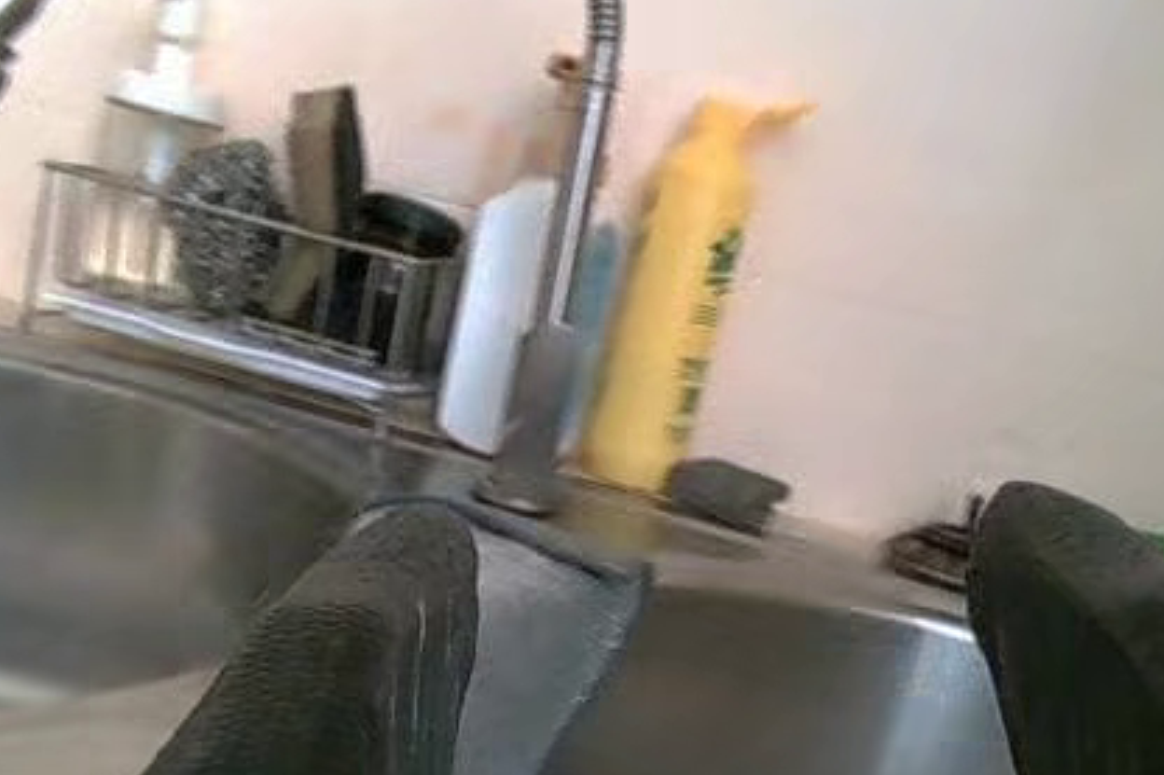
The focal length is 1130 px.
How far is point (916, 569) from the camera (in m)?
0.532
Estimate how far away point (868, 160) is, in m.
0.564
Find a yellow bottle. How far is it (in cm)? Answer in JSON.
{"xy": [642, 423], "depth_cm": 55.1}
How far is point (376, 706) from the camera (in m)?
0.068
